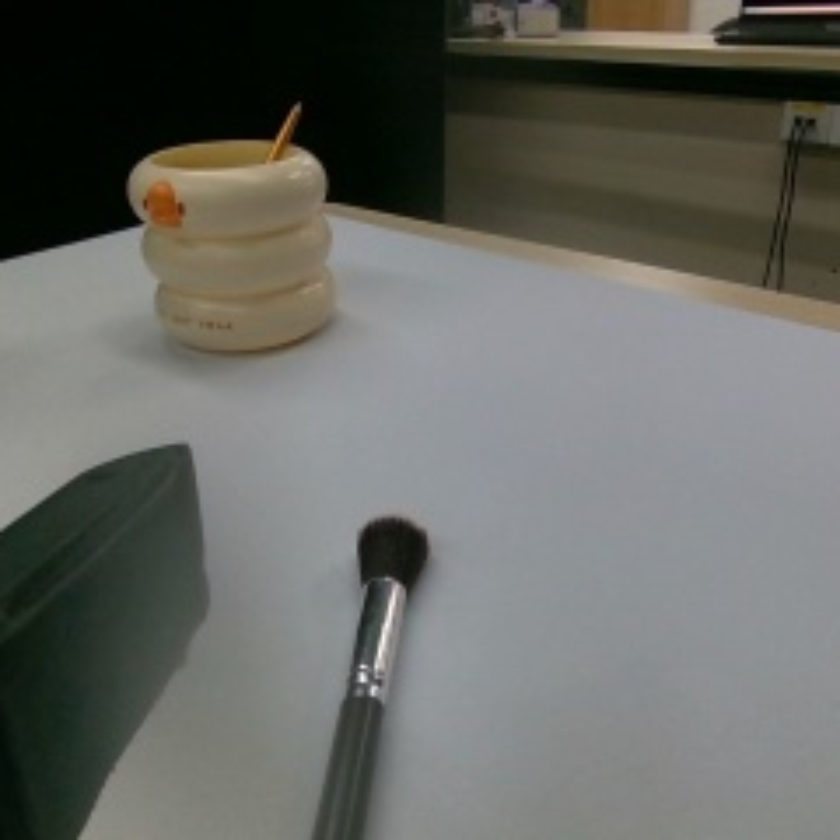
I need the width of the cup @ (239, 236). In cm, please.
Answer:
It measures about 9.6 centimetres.
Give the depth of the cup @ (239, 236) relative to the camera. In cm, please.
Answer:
The depth is 38.6 centimetres.
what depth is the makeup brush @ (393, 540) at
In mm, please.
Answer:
Roughly 255 millimetres.
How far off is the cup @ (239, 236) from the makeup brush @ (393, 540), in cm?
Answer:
About 21.1 centimetres apart.
